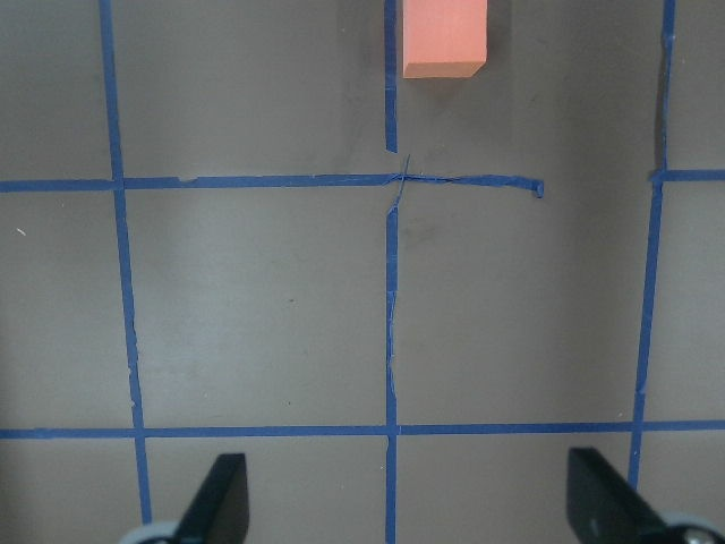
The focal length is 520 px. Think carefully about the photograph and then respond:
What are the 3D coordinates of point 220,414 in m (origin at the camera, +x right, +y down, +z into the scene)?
(-0.146, 0.142, 0.512)

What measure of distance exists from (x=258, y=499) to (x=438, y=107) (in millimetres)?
418

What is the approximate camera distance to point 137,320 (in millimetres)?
495

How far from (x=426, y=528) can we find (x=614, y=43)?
1.610 feet

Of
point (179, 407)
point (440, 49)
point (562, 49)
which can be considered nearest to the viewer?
point (440, 49)

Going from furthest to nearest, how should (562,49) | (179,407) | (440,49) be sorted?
(179,407) > (562,49) > (440,49)

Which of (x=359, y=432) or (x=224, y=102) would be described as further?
(x=359, y=432)

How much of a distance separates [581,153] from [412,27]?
0.626 feet

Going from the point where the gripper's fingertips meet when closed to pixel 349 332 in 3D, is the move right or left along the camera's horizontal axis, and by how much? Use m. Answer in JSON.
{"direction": "left", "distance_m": 0.030}

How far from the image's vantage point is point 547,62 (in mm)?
454

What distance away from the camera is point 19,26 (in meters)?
0.45

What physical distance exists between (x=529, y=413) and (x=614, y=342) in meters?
0.10

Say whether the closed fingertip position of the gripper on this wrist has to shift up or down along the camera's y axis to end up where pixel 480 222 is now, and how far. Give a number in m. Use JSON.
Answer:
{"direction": "up", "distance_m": 0.102}

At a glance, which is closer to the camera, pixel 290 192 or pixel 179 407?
pixel 290 192

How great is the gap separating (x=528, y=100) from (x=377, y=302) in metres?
0.22

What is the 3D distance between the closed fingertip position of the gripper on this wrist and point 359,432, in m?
0.37

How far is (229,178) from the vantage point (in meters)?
0.47

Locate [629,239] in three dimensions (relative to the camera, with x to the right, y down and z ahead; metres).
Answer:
(0.239, -0.026, 0.480)

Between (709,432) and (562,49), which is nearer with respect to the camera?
(562,49)

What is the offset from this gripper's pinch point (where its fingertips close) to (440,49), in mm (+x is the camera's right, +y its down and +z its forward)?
(42, -225, 233)

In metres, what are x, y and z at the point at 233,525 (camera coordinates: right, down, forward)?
(-0.034, 0.064, 0.130)

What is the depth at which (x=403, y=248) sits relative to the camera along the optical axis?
0.48m

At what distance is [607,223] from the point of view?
1.567 ft

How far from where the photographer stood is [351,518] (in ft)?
1.74

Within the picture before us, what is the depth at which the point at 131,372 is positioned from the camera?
1.654ft

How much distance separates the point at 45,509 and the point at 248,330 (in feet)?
0.94

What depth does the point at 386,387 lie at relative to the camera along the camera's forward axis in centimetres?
50.6
